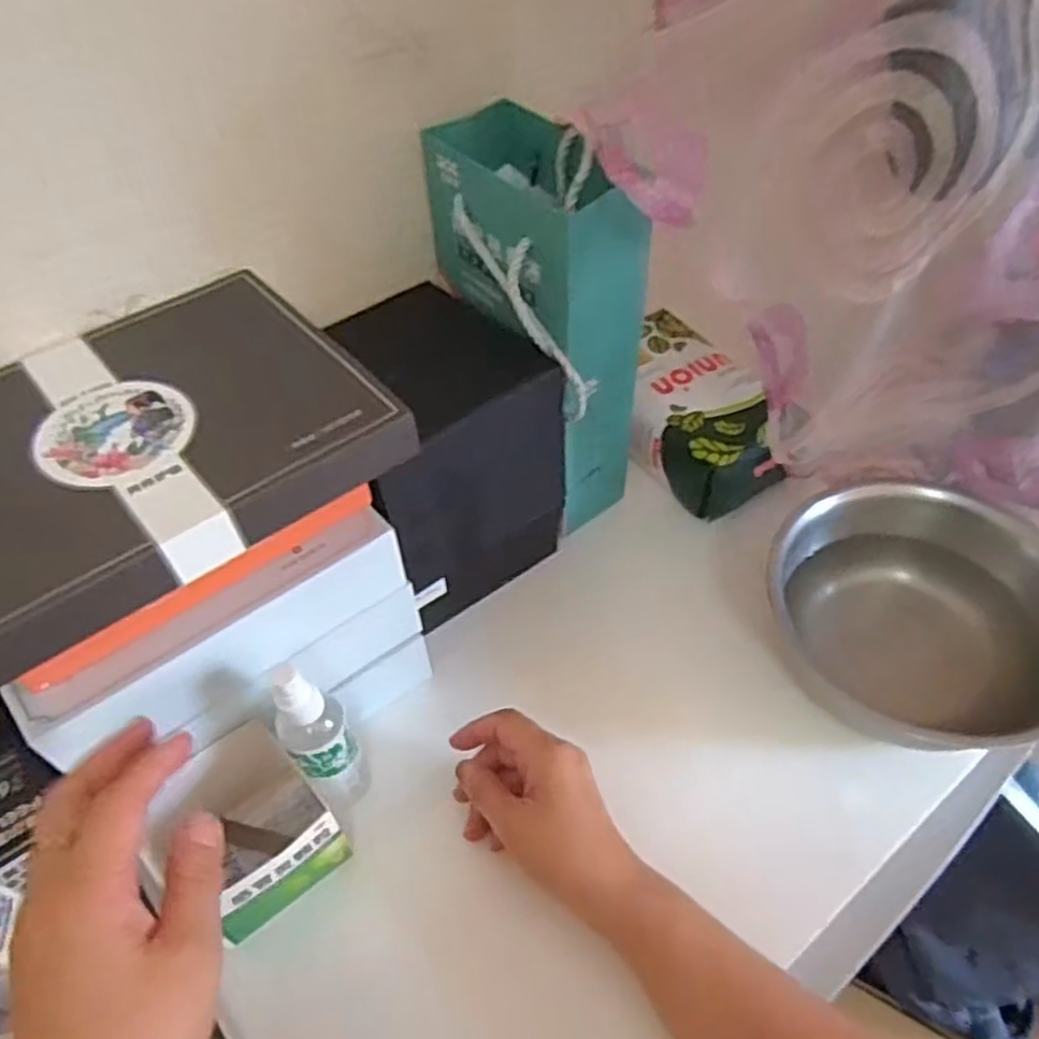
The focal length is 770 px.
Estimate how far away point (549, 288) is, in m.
0.50
